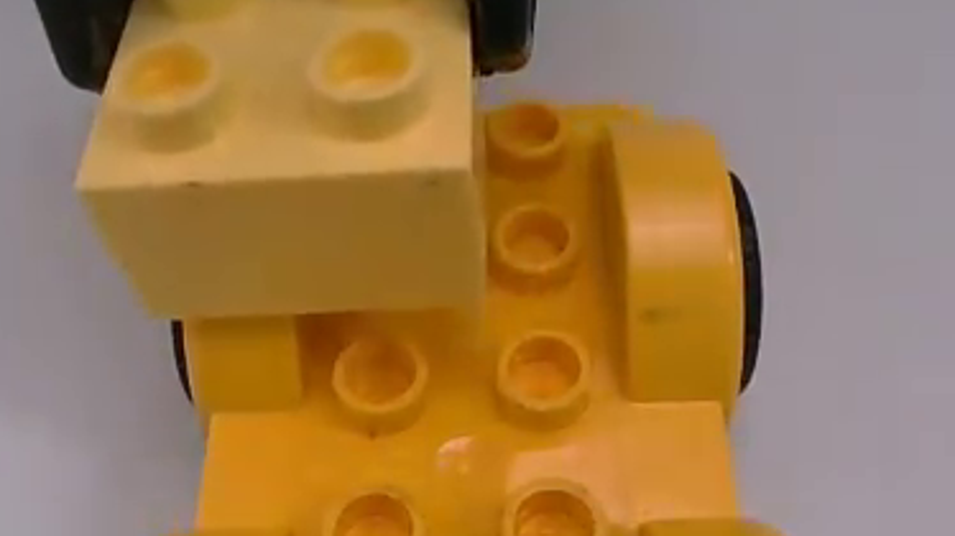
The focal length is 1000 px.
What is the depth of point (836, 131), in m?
0.146
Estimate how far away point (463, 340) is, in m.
0.102
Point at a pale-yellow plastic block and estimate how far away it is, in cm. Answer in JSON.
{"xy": [279, 162], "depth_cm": 7.7}
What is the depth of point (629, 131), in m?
0.106
